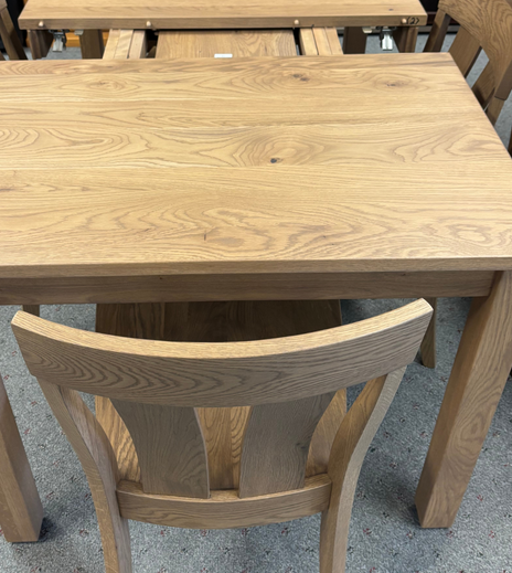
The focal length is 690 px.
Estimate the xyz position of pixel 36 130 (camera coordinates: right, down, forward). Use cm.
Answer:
(-39, -28, 120)

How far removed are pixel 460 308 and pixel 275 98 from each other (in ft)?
3.20

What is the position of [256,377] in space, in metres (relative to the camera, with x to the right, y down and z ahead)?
(0.00, 0.09, 0.72)

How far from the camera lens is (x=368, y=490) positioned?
1519 millimetres

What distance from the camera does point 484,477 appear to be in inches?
61.1

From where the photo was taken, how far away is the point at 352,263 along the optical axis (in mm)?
962

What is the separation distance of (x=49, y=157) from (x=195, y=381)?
60cm

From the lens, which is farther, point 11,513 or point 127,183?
point 11,513

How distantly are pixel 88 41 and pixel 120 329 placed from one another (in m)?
1.08

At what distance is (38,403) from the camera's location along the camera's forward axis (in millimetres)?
1682

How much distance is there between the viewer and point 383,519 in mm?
1469

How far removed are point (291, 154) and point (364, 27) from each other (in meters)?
0.68

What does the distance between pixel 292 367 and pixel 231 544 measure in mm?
829

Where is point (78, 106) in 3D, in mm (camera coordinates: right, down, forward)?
(-330, -336, 1265)

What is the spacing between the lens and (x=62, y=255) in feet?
3.14

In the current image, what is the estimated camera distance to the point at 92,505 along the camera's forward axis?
1.47 m

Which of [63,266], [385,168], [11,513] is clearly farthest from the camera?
[11,513]

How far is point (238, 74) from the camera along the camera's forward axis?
53.6 inches

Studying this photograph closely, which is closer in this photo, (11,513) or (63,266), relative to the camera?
(63,266)

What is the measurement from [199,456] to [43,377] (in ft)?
0.83

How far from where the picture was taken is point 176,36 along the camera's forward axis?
1716mm

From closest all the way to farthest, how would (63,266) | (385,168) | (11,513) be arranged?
1. (63,266)
2. (385,168)
3. (11,513)
